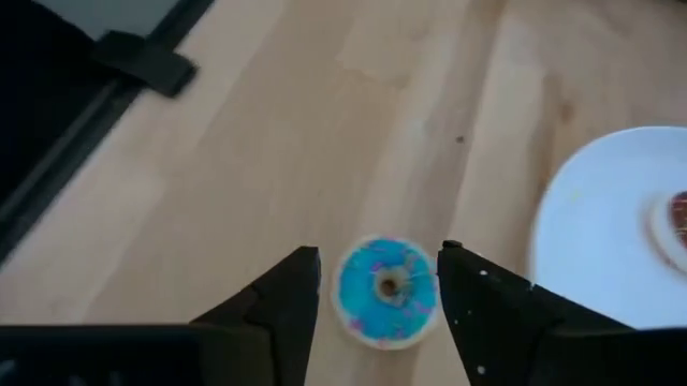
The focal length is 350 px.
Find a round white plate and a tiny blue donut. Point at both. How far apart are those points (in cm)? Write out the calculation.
Round white plate: at (597, 263), depth ≈ 15.1 cm
Tiny blue donut: at (384, 298), depth ≈ 13.7 cm
Gap in the image plane ≈ 9.6 cm
Depth gap = 15.1 − 13.7 = 1.4 cm
Straight-line distance = √(gap in the image plane² + depth gap²) = √(9.6² + 1.4²) = 9.7 cm
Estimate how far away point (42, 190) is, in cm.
14.9
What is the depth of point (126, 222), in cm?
14.7
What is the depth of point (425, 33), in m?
0.208
